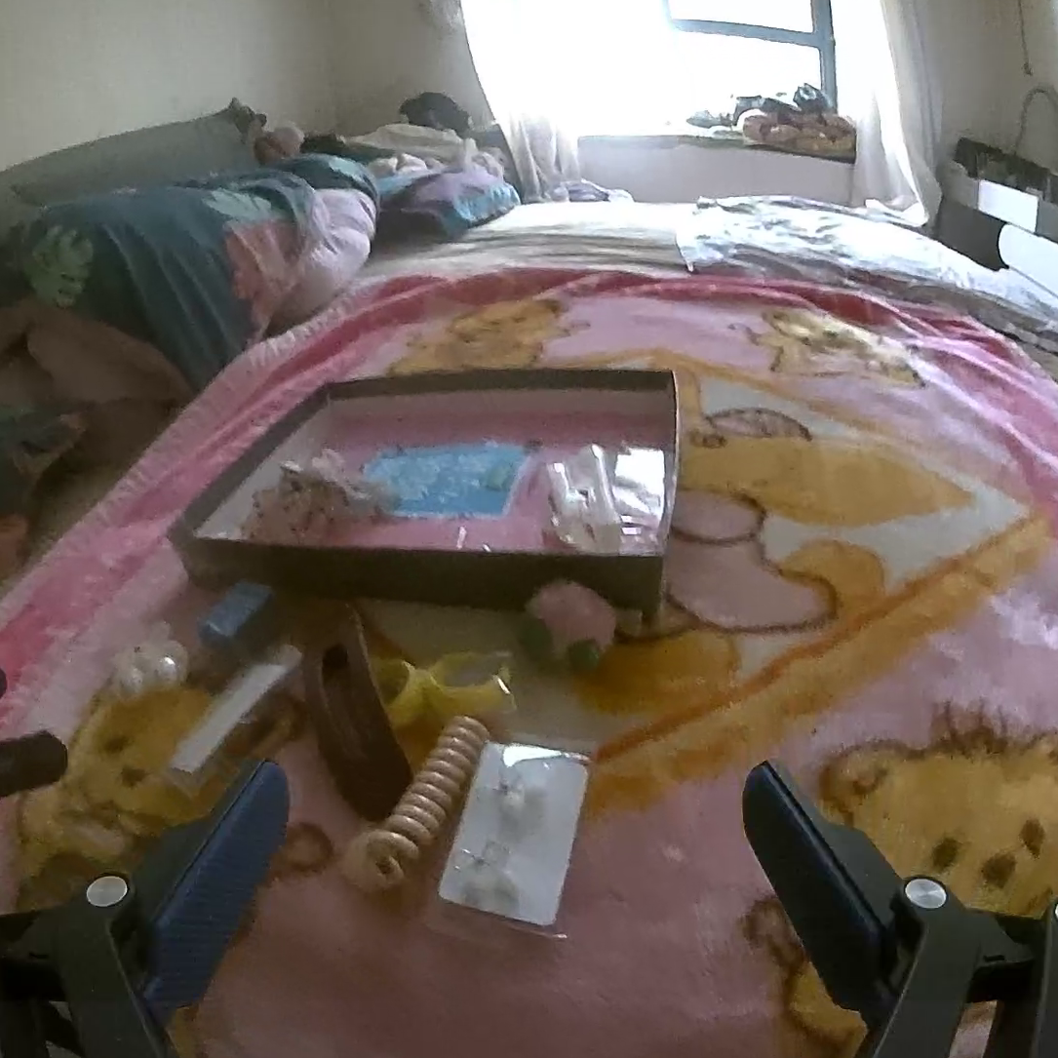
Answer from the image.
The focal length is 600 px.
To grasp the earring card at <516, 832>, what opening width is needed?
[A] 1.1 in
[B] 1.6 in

B

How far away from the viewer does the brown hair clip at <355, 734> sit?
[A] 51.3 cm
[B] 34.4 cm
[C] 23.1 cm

C

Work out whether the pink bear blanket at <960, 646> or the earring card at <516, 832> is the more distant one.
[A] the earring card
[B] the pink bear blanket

B

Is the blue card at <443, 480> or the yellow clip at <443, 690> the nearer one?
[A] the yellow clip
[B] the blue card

A

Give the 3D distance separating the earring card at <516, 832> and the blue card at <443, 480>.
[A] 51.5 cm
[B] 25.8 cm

B

